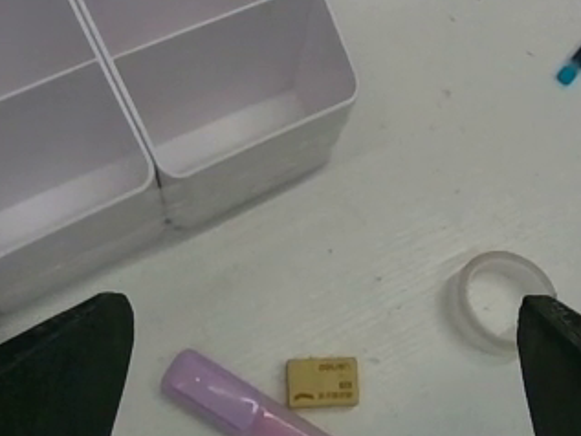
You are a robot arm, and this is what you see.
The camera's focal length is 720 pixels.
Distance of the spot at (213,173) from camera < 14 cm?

No

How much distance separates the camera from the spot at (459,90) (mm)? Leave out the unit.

392

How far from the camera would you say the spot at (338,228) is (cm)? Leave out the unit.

36.1

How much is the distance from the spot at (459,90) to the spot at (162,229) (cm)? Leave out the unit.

17.8

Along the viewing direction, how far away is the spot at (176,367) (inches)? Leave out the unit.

12.7

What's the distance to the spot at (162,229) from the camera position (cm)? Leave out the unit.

34.3

